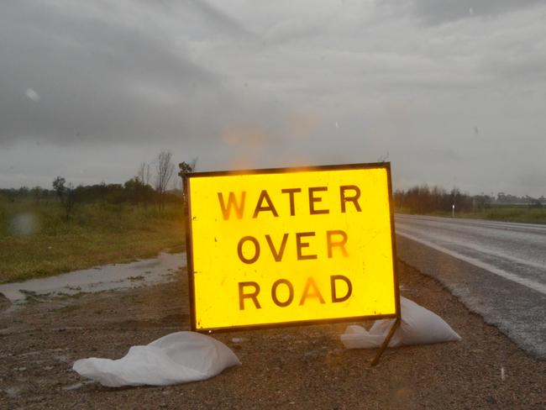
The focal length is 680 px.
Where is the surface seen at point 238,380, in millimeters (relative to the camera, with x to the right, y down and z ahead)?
(-271, 1360, 5305)

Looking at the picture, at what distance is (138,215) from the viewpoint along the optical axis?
135 ft

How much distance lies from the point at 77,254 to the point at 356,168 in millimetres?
17185

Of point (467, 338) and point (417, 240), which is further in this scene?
point (417, 240)

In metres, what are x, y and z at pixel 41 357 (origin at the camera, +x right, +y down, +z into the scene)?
(-2.21, 1.46, 6.53)

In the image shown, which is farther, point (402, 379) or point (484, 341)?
point (484, 341)

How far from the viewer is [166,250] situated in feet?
81.5

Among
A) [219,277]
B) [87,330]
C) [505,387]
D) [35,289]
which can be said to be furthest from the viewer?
[35,289]

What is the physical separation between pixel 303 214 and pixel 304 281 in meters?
0.55

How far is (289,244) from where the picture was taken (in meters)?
5.65

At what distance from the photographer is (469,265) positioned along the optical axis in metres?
13.2

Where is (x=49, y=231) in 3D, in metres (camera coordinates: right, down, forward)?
(-8.88, 1.05, 27.09)

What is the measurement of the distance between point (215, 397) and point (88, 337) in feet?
10.4

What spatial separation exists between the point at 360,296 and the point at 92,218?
98.1ft

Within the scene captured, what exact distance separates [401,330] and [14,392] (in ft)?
10.5

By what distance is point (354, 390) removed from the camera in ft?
15.8

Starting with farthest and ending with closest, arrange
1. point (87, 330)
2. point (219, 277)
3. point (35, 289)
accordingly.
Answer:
point (35, 289) → point (87, 330) → point (219, 277)

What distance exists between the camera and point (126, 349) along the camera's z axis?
6.62 m

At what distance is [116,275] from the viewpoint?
656 inches

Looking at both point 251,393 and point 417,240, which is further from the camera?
point 417,240

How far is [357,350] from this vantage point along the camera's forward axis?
241 inches

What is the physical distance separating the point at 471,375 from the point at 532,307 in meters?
3.11

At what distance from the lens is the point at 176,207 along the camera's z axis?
49.6 meters
